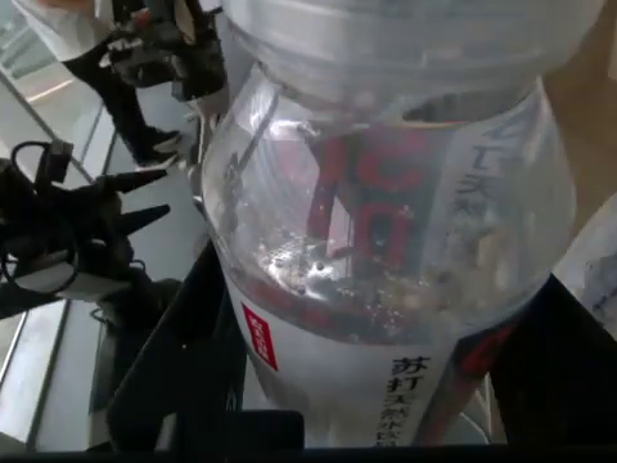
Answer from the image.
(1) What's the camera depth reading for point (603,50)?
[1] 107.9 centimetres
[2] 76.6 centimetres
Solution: 2
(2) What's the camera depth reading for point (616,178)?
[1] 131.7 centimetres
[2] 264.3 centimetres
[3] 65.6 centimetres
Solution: 3
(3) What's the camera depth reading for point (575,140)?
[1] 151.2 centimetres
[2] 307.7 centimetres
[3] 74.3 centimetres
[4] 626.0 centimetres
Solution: 3
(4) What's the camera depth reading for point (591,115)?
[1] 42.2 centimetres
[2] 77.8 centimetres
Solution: 2
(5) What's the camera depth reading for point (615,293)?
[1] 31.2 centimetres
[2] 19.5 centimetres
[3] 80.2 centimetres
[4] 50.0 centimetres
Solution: 4
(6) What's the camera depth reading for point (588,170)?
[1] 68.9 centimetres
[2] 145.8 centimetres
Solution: 1
